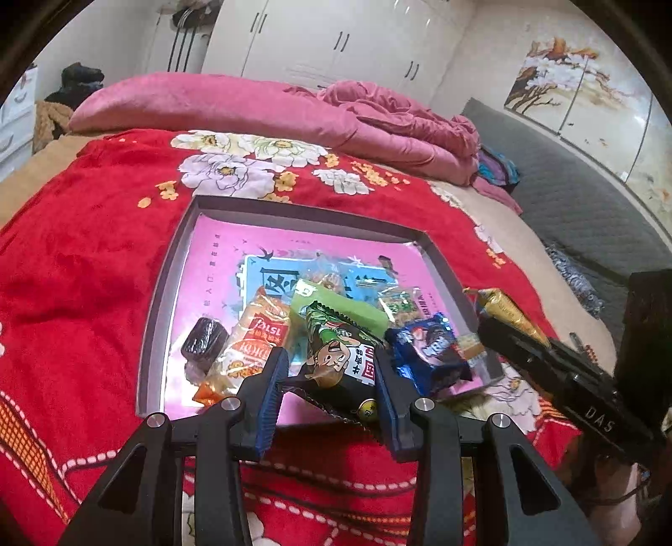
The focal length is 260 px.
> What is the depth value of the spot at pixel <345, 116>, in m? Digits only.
0.586
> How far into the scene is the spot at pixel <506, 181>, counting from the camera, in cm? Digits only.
119.2
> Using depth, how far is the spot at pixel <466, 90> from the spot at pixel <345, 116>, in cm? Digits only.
221.7
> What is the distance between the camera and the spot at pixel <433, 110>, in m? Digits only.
2.175
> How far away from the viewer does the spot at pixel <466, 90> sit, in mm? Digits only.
1691
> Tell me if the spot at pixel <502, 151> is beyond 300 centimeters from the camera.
no
